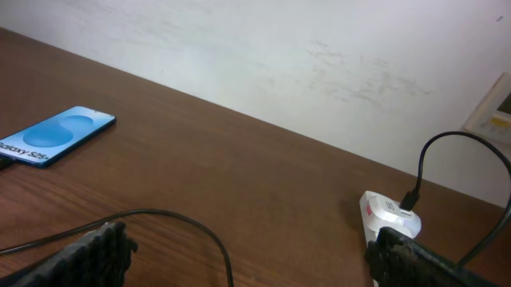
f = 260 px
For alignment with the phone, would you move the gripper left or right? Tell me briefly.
The phone lies to the gripper's left.
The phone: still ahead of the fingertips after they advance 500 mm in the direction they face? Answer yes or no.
no
